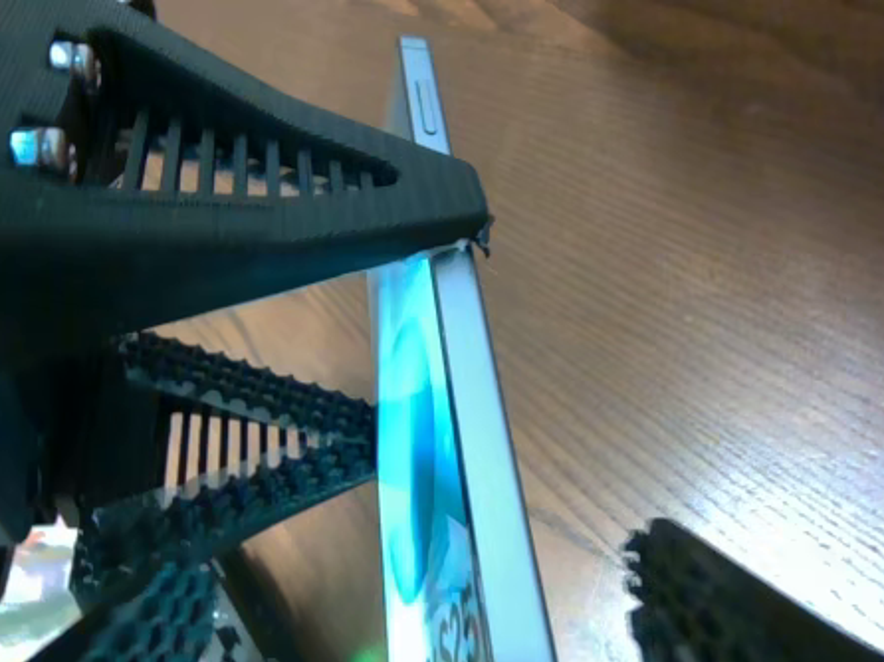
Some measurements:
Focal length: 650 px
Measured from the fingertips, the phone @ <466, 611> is 2.5 cm away.
